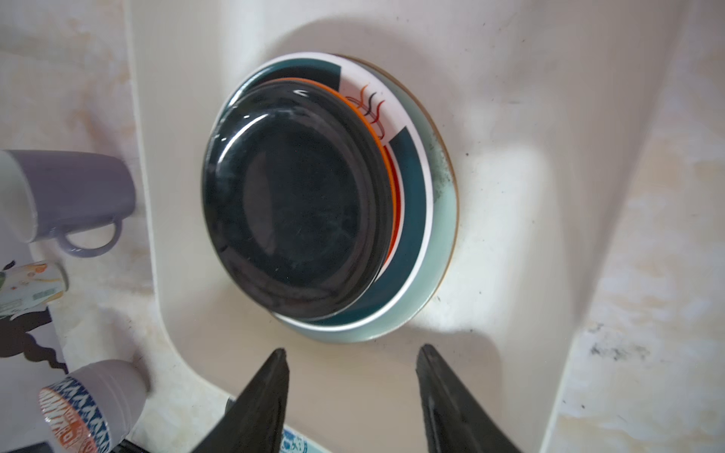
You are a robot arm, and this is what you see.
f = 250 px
<question>In three-dimensional space, how far apart are the white plate @ (416, 189) and the black plate @ (294, 204) in cm? Roughly is fine. Say it as you would aloud.</question>
<answer>eight centimetres</answer>
<question>What depth would a depth sensor at the camera report for the white plate @ (416, 189) in cm? Roughly is fine. Say it as you would aloud.</question>
<answer>fifteen centimetres</answer>
<question>Quick one: the black plate @ (294, 204) or the lavender mug @ (74, 192), which is farther out from the camera?</question>
<answer>the lavender mug</answer>
<question>From the camera, how far is point (436, 394) in cm? Roughly is fine. Say it as you would aloud.</question>
<answer>eight centimetres</answer>
<question>between point (136, 222) and point (112, 52) which is further from camera</question>
<answer>point (136, 222)</answer>
<question>Compute the depth of point (624, 409) in camera coordinates. Report lengths in cm. Roughly is fine. Say it as you would aloud.</question>
<answer>sixteen centimetres</answer>
